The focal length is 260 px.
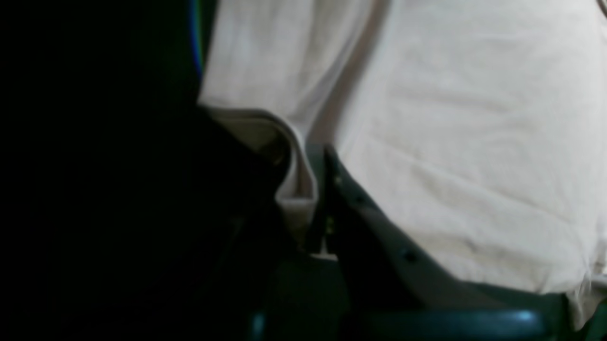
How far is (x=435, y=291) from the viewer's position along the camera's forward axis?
54mm

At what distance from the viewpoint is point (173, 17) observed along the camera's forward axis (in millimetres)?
120

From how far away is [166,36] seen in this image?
116mm

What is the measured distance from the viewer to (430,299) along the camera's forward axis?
2.06 inches
